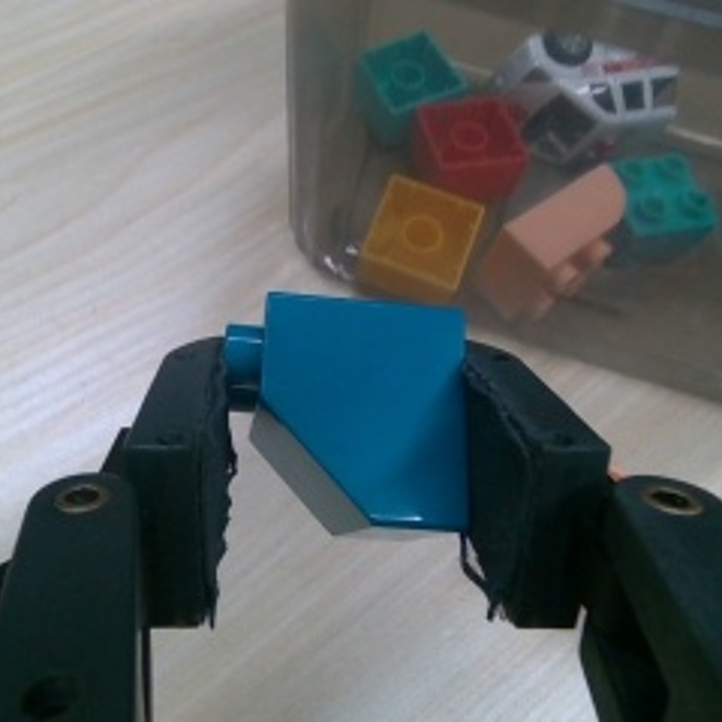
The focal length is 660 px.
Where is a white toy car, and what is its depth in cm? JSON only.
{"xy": [591, 91], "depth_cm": 12.4}
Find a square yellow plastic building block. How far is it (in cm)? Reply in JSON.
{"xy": [422, 233], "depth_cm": 18.5}
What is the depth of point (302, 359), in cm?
9.9
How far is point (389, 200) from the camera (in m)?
0.18
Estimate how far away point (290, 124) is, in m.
0.18
